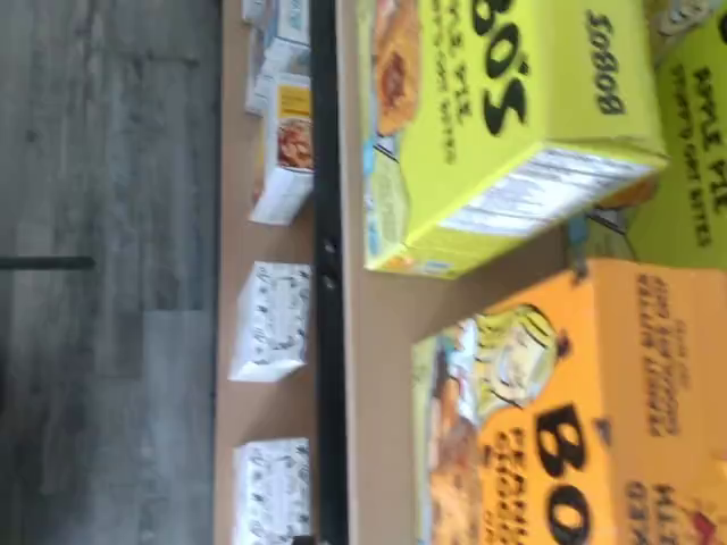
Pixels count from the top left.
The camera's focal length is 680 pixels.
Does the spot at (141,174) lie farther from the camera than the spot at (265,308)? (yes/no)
Yes
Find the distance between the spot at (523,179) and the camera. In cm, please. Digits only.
23.0
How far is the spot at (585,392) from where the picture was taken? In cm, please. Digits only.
19.3
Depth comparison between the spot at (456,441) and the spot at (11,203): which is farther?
spot at (11,203)
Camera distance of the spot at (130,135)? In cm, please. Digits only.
106.9
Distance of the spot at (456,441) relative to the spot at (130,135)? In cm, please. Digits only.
94.5
